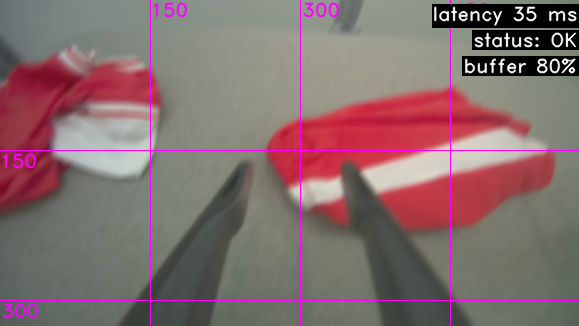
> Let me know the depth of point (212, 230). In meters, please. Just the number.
0.070
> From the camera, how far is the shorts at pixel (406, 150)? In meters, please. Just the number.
0.209
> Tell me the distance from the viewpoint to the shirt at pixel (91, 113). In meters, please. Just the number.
0.206
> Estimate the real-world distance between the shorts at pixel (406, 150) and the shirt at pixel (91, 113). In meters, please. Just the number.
0.305
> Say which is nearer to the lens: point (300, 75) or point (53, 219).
point (53, 219)
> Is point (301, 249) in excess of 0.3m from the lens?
no
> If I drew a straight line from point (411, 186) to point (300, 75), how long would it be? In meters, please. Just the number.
0.209
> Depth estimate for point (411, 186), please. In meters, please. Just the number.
0.182
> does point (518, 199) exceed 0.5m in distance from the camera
no
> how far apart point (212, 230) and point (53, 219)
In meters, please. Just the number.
0.219
